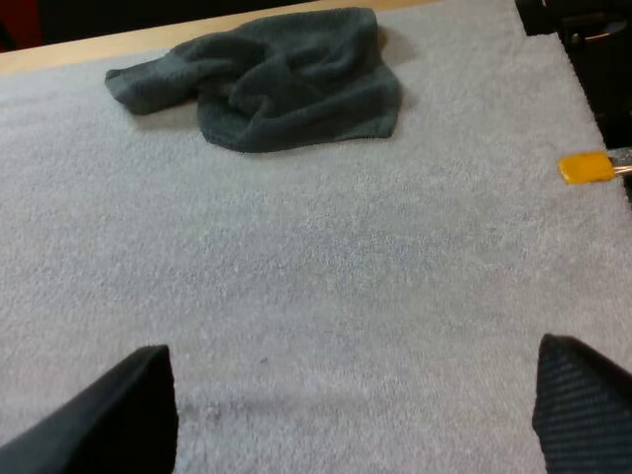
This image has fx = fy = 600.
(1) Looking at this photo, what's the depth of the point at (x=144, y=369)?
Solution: That's 9.5 cm.
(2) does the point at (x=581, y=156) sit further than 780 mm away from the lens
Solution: No
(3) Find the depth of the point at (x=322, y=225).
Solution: It's about 44.3 cm away.
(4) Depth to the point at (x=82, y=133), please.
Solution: Roughly 55.5 cm.
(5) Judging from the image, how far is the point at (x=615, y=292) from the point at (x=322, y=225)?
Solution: Estimated: 19.8 cm.
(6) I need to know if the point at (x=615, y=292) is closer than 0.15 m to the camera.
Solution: No
